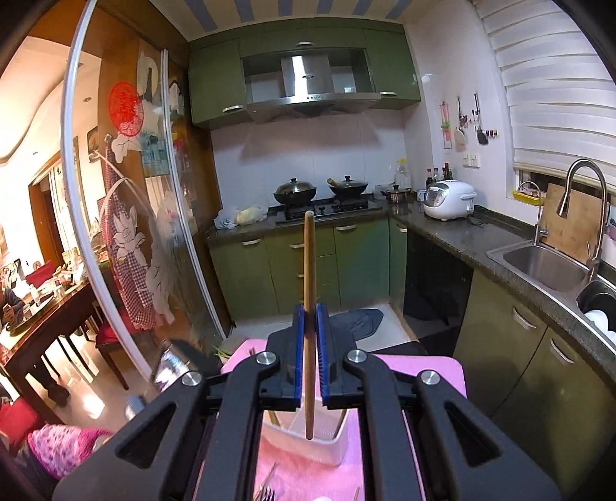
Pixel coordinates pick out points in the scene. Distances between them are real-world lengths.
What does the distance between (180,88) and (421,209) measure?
1944mm

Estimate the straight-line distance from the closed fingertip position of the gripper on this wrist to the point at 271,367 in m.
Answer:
0.06

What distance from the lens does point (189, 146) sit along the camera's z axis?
1.46 metres

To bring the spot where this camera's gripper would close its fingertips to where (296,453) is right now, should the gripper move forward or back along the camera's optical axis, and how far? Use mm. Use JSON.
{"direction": "forward", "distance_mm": 179}

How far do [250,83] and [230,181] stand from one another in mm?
910

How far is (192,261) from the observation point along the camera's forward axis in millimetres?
1349

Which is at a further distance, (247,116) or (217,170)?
(217,170)

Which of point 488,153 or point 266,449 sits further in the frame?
point 488,153

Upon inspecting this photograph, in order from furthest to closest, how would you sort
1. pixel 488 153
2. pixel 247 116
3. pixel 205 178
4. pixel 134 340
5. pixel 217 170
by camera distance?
pixel 217 170 → pixel 205 178 → pixel 247 116 → pixel 488 153 → pixel 134 340

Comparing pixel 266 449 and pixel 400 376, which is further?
pixel 266 449

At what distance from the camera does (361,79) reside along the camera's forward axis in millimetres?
1512

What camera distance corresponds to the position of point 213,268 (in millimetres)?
1644

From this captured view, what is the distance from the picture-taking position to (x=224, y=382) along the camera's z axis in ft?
0.23

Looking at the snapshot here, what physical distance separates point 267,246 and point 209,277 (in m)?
0.46

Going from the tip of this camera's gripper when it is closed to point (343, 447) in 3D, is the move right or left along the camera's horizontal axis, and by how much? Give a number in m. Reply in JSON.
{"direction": "right", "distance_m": 0.058}

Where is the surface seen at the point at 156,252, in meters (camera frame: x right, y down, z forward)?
(-0.699, -0.008, 0.955)

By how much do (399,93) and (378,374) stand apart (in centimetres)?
195.0

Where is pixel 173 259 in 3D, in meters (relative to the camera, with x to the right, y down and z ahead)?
(-0.700, 0.026, 1.118)

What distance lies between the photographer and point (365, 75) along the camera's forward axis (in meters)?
1.40

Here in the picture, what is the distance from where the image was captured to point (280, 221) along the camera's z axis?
63.72 inches

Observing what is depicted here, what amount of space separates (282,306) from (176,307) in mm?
873

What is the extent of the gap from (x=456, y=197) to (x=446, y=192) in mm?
66

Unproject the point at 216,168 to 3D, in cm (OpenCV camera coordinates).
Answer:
(-78.4, -75.3, 188.8)

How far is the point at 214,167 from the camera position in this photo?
6.113ft

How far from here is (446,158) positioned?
1.46 meters

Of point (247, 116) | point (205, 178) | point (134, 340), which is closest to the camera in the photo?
point (134, 340)

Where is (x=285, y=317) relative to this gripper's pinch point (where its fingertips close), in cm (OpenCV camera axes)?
(-16.3, 45.9, 169.2)
